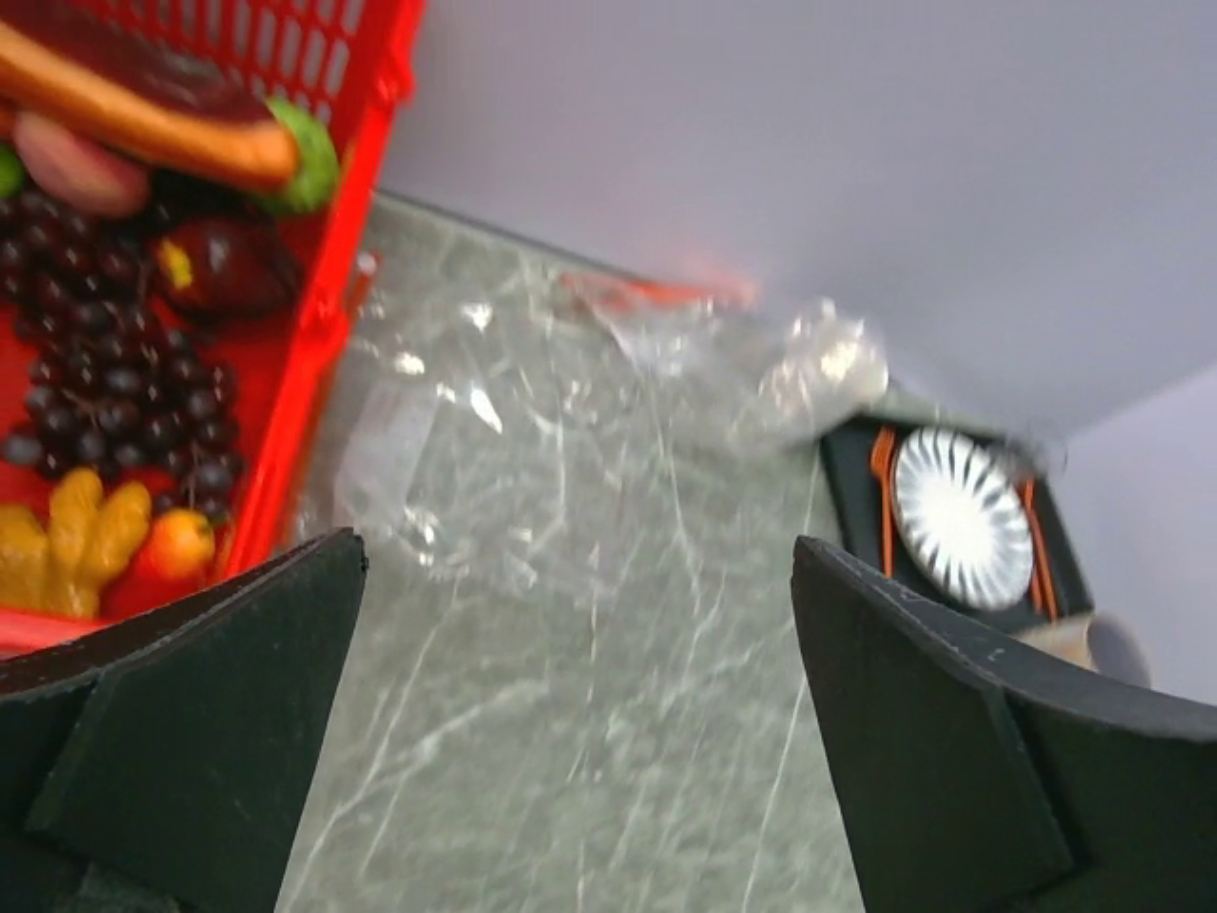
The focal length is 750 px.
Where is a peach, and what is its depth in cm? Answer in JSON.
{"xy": [86, 175], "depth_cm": 44.3}
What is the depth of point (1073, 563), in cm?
83.8
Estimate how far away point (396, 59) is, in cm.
38.3
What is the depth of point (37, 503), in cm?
42.5
